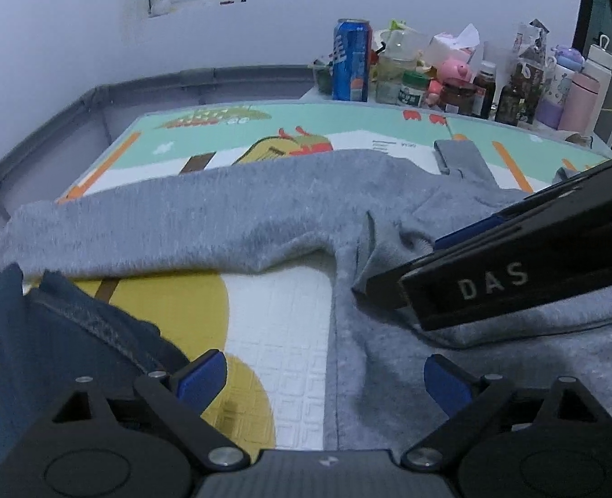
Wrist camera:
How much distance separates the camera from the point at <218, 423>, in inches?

around 7.1 in

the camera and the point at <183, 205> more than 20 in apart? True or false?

false

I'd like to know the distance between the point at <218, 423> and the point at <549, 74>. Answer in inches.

around 31.5 in

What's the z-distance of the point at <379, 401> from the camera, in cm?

around 17.5 cm

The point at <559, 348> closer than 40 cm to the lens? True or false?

true

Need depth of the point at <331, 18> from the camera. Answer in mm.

around 992 mm

